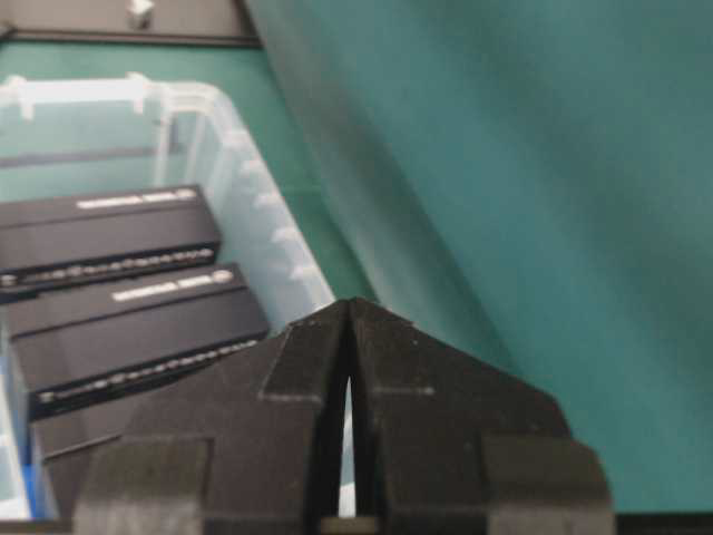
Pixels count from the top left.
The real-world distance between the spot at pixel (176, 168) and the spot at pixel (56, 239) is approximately 12 cm.
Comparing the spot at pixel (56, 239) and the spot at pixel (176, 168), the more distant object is the spot at pixel (176, 168).
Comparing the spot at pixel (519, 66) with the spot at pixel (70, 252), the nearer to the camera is the spot at pixel (70, 252).
